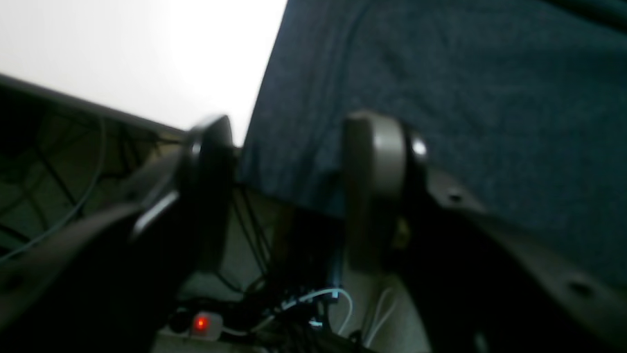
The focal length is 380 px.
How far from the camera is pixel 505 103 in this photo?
0.157 meters

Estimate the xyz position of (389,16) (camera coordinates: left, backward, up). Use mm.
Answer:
(-29, -148, 63)

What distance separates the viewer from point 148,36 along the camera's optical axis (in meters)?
0.118

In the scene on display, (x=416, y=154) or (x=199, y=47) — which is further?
(x=199, y=47)

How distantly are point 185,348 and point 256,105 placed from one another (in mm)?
773

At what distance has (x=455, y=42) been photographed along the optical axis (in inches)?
6.12

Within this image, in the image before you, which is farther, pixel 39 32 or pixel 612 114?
pixel 612 114

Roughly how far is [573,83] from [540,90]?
1.9 centimetres

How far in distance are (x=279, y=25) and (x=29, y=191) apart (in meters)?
0.818

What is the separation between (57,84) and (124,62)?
2.0cm

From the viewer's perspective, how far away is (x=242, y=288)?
82.7 centimetres

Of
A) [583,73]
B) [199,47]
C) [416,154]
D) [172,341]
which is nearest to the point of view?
[416,154]

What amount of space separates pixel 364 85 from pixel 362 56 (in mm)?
11

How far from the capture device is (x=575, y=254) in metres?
0.153

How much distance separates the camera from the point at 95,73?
11.1 centimetres

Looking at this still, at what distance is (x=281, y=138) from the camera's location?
0.416 ft

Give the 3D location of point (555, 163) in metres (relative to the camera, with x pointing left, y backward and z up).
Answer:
(-0.099, -0.158, 0.005)

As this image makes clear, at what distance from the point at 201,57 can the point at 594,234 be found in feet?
0.545

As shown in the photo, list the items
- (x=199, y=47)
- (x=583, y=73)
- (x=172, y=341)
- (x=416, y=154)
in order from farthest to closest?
(x=172, y=341), (x=583, y=73), (x=199, y=47), (x=416, y=154)

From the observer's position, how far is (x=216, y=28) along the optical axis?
126 millimetres

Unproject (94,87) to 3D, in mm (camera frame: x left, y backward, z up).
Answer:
(66, -110, 27)

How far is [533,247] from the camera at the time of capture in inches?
2.63

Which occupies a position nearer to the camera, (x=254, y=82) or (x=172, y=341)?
(x=254, y=82)
